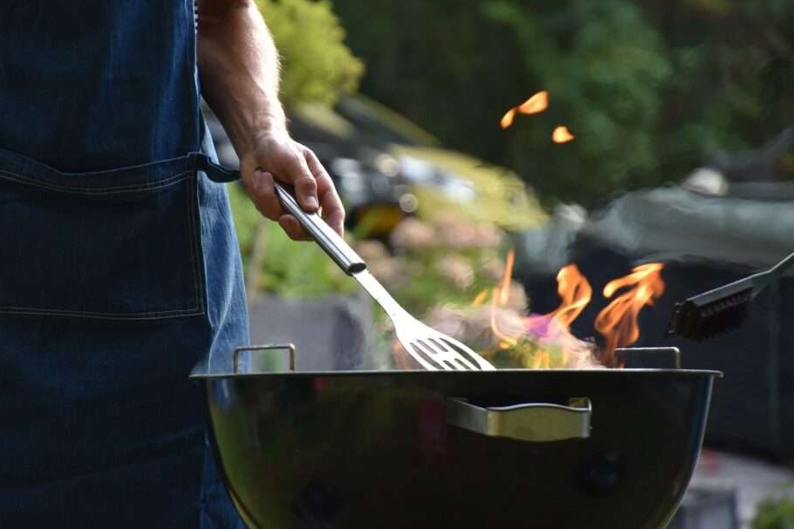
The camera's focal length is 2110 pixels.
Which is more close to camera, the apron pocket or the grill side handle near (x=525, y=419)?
grill side handle
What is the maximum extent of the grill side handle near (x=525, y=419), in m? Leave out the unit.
0.13
